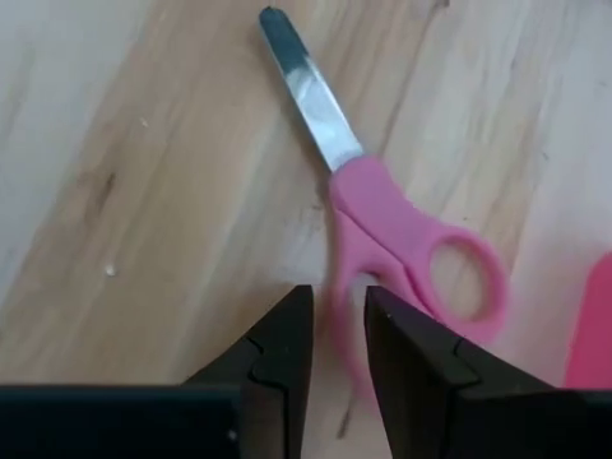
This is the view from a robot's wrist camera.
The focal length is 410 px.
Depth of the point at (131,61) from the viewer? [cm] 11.1 cm
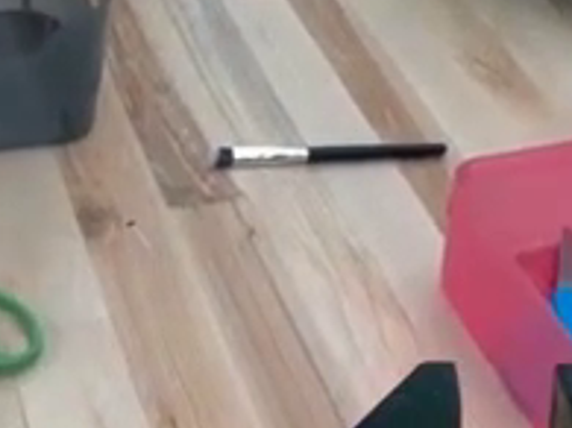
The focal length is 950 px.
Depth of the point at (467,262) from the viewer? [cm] 44.2 cm
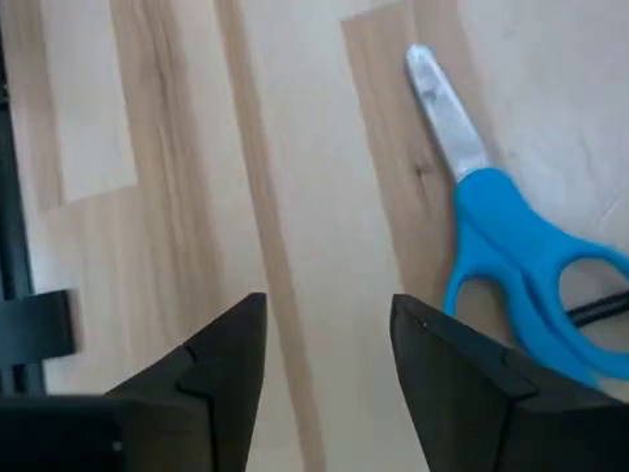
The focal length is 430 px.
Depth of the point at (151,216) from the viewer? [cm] 15.6 cm
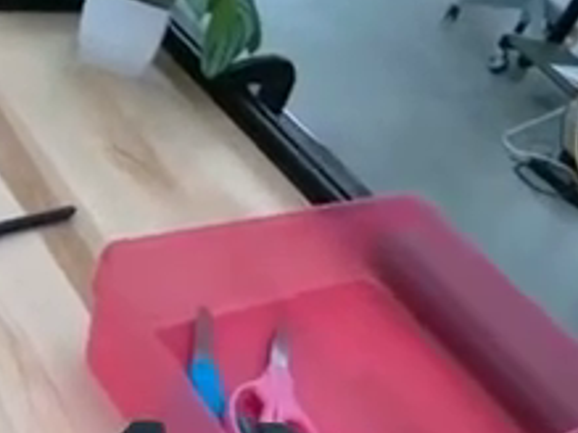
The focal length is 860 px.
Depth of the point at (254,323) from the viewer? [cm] 52.9 cm
